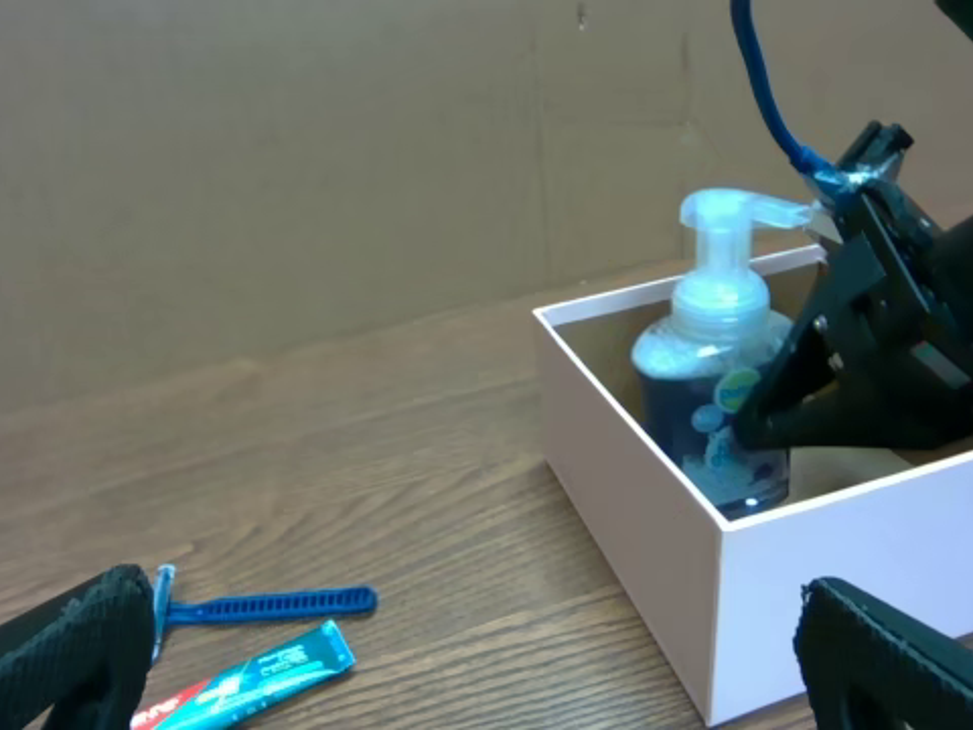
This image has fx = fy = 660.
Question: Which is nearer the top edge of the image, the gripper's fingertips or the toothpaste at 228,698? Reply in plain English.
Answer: The gripper's fingertips are nearer the top of the image than the toothpaste at 228,698.

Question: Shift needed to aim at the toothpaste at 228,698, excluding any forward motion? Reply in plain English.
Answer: Roughly 0.106 m left and 0.174 m down.

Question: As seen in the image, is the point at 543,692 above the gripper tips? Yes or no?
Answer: No.

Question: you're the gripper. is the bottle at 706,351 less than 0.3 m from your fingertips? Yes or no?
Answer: yes

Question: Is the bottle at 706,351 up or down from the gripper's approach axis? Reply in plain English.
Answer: The gripper should go down.

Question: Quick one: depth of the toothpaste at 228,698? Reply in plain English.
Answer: Roughly 0.274 m.

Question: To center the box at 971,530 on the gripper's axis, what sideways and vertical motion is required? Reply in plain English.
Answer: It's 0.173 m right and 0.080 m down.

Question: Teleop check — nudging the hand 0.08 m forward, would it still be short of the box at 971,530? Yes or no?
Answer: yes

